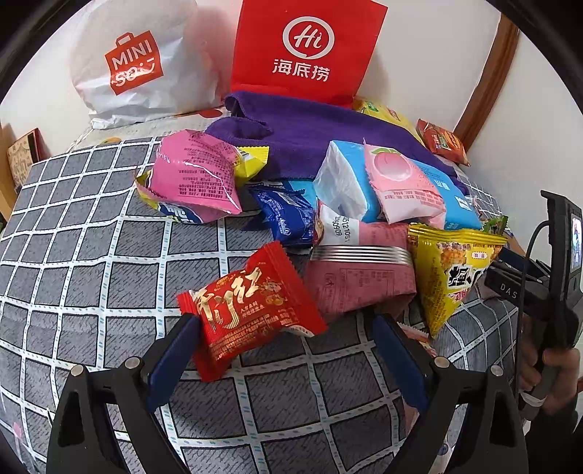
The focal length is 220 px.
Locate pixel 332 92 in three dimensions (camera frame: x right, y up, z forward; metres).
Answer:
(0.079, 0.282, 0.315)

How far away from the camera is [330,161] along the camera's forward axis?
0.175 m

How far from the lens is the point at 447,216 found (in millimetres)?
147

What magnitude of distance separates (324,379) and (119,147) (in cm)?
30.0

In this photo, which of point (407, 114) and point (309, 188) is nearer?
point (309, 188)

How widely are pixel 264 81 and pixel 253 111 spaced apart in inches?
2.93

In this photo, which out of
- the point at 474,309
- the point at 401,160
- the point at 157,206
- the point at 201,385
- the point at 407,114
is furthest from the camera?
the point at 407,114

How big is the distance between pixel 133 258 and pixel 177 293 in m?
0.045

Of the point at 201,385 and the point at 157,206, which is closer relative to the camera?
the point at 201,385

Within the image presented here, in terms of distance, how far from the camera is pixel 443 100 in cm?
41.6

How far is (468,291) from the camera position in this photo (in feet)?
0.362

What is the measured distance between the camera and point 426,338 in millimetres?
136

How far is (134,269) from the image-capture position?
0.126 meters

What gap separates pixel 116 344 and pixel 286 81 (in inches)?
16.01

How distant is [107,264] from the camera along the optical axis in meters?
0.120

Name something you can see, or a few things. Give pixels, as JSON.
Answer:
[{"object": "towel", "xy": [310, 142]}]

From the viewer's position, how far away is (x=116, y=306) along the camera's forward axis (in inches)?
4.22

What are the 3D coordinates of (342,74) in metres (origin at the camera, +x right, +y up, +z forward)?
(0.095, 0.307, 0.287)
